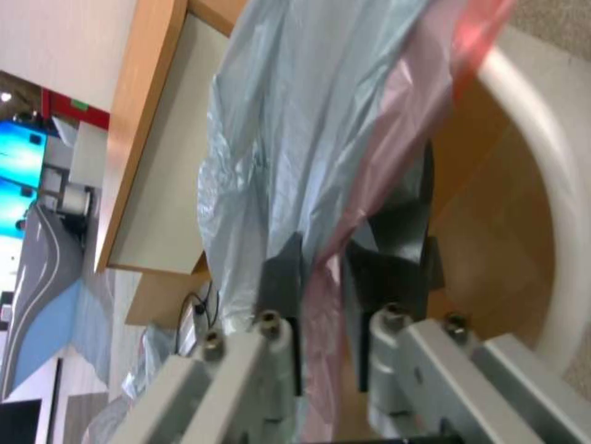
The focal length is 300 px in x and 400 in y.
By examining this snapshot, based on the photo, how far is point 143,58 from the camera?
1.296 feet

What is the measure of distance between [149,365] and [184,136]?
106.0cm

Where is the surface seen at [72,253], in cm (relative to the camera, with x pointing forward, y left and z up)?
(489.0, 369.9, -38.3)

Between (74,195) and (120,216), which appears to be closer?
(120,216)

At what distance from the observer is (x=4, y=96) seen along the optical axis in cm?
98.1

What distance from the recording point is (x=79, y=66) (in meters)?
0.633

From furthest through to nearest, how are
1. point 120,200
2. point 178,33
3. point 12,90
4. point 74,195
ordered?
point 74,195 > point 12,90 > point 120,200 > point 178,33

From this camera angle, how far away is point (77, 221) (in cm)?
527.3

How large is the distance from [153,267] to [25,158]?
6.347 meters

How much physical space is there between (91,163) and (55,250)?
4.902 meters

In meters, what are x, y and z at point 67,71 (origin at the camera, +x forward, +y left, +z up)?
(0.632, 0.490, 0.239)

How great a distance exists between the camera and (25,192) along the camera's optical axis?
5.037 meters

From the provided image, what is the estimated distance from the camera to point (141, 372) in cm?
124.7

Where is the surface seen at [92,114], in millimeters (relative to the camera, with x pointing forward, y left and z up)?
(860, 592, 233)

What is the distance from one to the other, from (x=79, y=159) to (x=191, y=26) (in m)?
0.945

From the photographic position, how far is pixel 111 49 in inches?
24.71

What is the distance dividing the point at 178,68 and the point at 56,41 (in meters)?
0.456

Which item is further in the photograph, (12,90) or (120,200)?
(12,90)

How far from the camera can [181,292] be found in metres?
1.201

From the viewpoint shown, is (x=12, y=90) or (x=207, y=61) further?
(x=12, y=90)

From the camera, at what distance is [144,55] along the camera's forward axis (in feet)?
1.251

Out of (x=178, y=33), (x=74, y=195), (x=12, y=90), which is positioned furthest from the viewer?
(x=74, y=195)

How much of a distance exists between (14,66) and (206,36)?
559 millimetres
